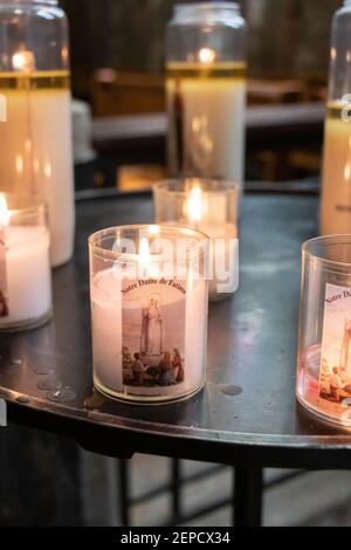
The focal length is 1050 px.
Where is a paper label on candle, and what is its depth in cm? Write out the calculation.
Location: (153, 335)
Edge pixels: (151, 393), (153, 279)
Apparent size = sqrt((153 - 151)**2 + (393 - 279)**2) = 114 px
Real size ~ 5.7 cm
Distance = focal length * real size / apparent size = 1050 * 5.7 / 114 = 52.5 cm
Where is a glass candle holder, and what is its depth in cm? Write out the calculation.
Location: (148, 313)
Edge pixels: (148, 226), (150, 401)
Apparent size = sqrt((150 - 148)**2 + (401 - 226)**2) = 175 px
Real size ~ 8.8 cm
Distance = focal length * real size / apparent size = 1050 * 8.8 / 175 = 52.8 cm
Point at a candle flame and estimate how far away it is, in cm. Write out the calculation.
Location: (195, 205)
Edge pixels: (194, 222), (197, 186)
Apparent size = sqrt((197 - 194)**2 + (222 - 186)**2) = 36 px
Real size ~ 2.4 cm
Distance = focal length * real size / apparent size = 1050 * 2.4 / 36 = 70.0 cm
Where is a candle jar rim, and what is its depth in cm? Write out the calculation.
Location: (152, 233)
Edge pixels: (88, 242), (208, 240)
Apparent size = sqrt((208 - 88)**2 + (242 - 240)**2) = 120 px
Real size ~ 6.4 cm
Distance = focal length * real size / apparent size = 1050 * 6.4 / 120 = 56.0 cm
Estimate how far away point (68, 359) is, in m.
0.573
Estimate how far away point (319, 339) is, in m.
0.531
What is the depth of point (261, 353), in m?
0.579
